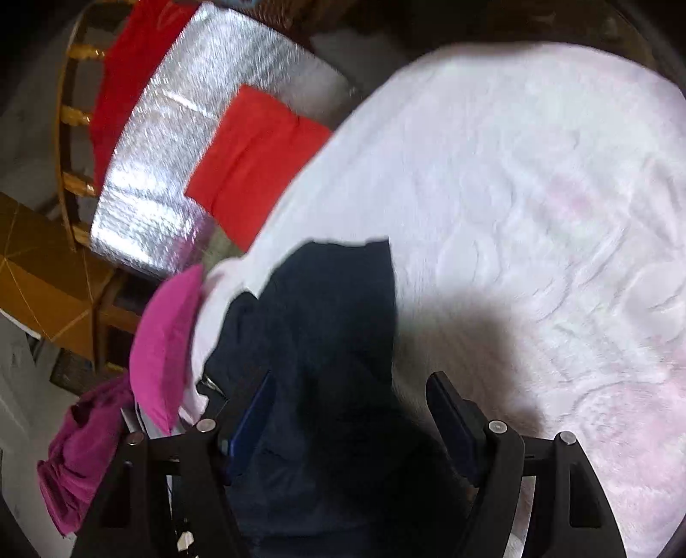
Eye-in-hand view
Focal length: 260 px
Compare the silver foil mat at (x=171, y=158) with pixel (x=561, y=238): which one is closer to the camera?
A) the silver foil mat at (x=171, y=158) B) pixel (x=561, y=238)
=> B
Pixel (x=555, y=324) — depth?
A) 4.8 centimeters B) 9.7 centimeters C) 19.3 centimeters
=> B
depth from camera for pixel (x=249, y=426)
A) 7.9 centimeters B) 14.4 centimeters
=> A
